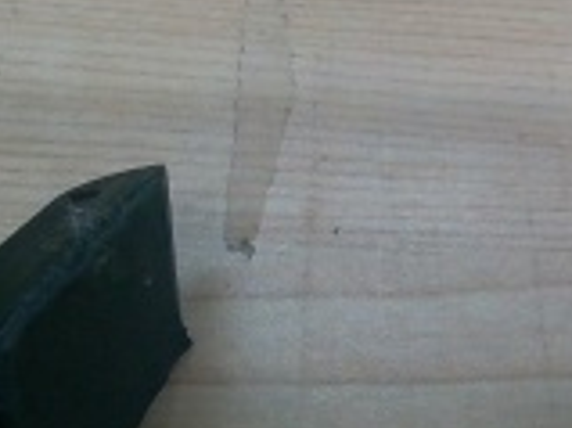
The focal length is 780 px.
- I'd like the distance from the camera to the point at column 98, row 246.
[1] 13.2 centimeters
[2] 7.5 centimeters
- [2] 7.5 centimeters
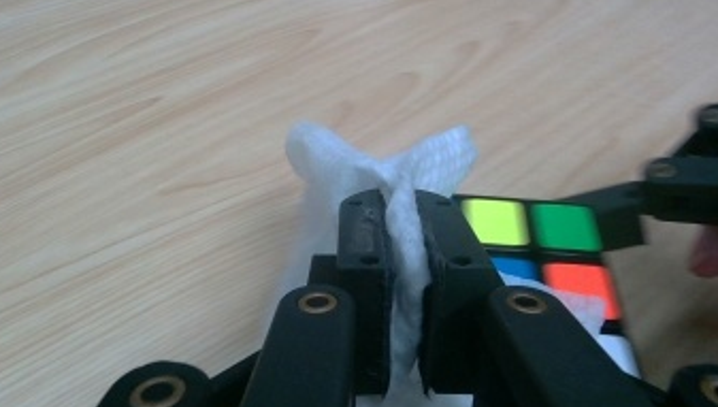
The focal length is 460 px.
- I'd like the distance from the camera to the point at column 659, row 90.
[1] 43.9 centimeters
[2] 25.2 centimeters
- [2] 25.2 centimeters
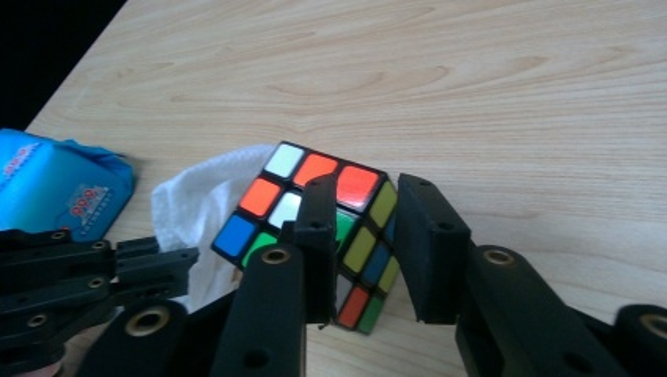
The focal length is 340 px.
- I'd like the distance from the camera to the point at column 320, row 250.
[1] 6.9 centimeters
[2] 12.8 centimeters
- [1] 6.9 centimeters
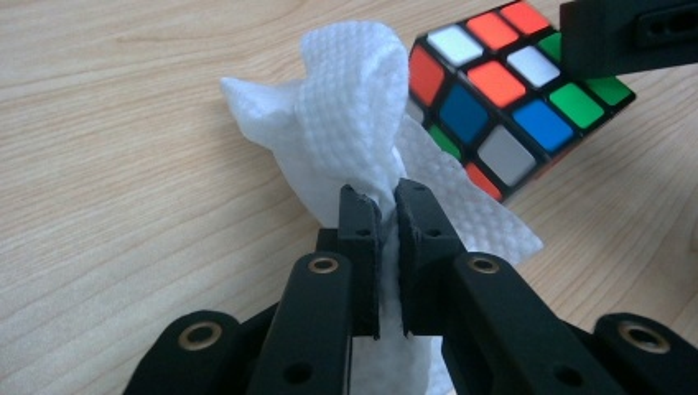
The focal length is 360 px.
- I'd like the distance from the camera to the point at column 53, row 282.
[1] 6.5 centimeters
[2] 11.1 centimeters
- [2] 11.1 centimeters
